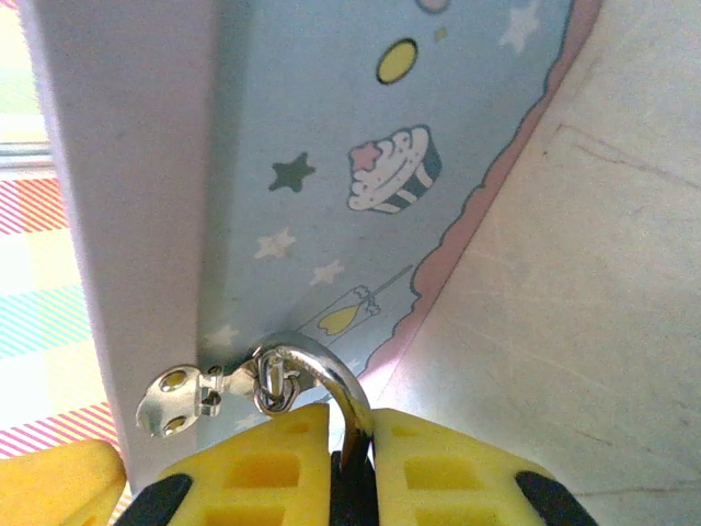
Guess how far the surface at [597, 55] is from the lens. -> 6.8 centimetres
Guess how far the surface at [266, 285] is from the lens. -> 7.5 centimetres
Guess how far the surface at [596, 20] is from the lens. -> 6.7 centimetres
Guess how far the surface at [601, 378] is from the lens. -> 7.5 centimetres
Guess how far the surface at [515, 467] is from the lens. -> 6.5 centimetres
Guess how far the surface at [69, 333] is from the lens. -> 60.1 centimetres
